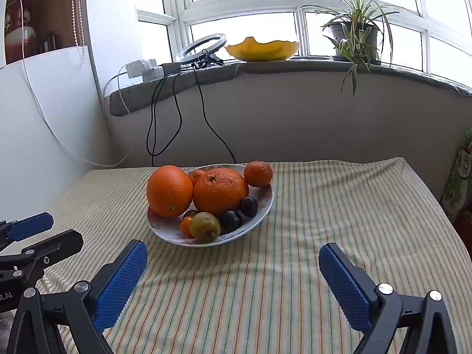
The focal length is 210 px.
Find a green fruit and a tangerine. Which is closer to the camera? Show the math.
Green fruit: pixel (204, 224), depth ~ 21.7 cm
Tangerine: pixel (170, 190), depth ~ 24.7 cm
Compare the depths: 21.7 < 24.7
Closer: green fruit
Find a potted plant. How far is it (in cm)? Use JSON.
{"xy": [354, 29], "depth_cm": 27.1}
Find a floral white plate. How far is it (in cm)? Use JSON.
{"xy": [166, 229], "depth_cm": 25.6}
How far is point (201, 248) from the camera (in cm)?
25.1
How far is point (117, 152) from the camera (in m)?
0.651
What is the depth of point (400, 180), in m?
0.279
